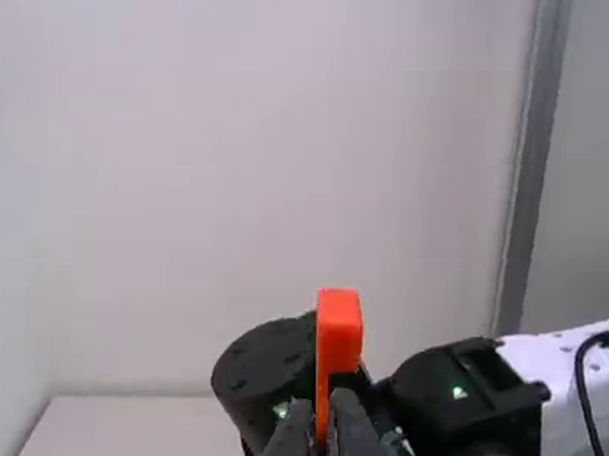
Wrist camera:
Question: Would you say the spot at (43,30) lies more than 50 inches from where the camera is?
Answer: nope

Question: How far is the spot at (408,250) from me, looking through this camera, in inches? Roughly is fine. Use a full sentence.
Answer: Looking through the camera, the spot at (408,250) is about 37 inches away.

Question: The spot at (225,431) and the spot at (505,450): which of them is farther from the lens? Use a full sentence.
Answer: Looking at the spot at (225,431) and the spot at (505,450), the one further back is the spot at (225,431).

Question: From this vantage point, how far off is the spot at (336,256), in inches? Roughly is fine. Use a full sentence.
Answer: From the viewpoint of this photo, the spot at (336,256) is 37 inches away.

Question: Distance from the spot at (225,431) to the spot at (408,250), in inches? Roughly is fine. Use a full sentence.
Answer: Taking depth into account, the spot at (408,250) and the spot at (225,431) are 17 inches apart.

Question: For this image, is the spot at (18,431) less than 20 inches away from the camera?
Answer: nope

